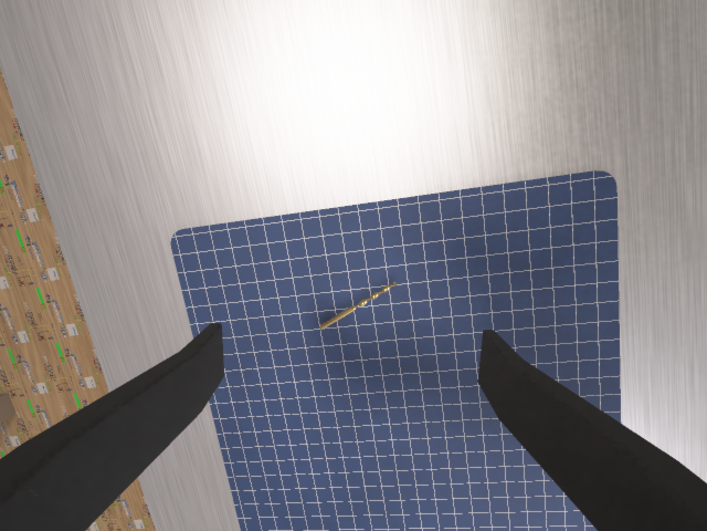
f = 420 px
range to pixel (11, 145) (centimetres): 119.5
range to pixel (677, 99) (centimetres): 23.7
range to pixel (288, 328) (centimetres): 30.0
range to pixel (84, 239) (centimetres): 30.6
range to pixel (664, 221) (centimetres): 25.3
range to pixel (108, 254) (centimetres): 30.7
